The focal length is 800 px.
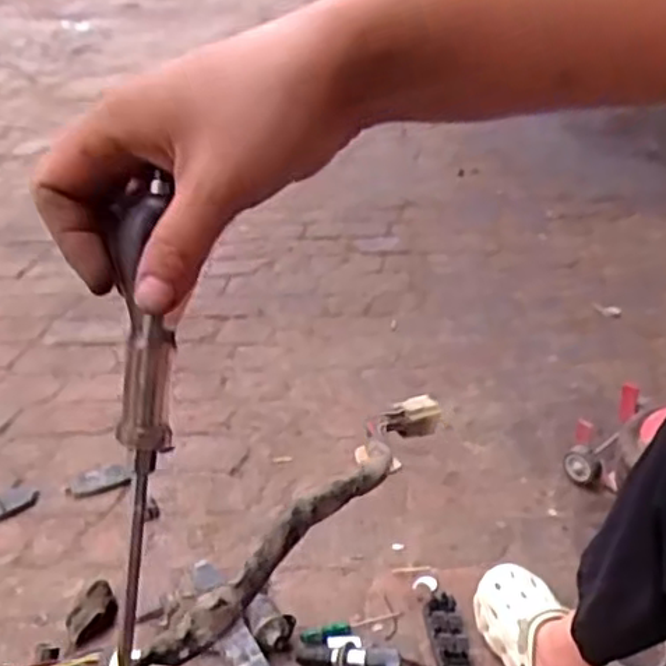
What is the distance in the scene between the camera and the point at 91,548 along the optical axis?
1.301m

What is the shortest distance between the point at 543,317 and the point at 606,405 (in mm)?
396

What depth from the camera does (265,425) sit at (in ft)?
5.070

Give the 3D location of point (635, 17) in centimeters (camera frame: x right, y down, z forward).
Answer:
(12.5, -12.7, 34.2)

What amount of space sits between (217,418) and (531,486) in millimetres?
635

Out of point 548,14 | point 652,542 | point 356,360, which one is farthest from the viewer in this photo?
point 356,360

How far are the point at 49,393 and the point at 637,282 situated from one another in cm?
134.5

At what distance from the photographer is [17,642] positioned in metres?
1.096

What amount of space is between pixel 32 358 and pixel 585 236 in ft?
4.774

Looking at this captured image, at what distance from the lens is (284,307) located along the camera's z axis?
209.3cm

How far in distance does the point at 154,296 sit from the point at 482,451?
3.841 ft

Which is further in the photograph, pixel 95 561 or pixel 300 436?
pixel 300 436

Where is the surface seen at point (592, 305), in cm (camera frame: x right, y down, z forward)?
(60.9, -6.5, 185.0)

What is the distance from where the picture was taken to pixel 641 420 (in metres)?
1.252

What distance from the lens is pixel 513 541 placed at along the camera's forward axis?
1215 millimetres

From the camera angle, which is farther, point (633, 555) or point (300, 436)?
point (300, 436)

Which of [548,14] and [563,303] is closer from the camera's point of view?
[548,14]

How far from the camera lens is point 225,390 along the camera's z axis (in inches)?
67.13

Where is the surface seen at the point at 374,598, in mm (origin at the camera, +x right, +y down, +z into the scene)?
(60, 391, 1138)

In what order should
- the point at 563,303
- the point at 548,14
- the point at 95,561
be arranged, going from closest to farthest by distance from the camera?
the point at 548,14
the point at 95,561
the point at 563,303

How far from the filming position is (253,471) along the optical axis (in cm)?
142.0

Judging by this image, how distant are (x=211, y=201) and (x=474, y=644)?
888mm

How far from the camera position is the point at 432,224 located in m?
2.288
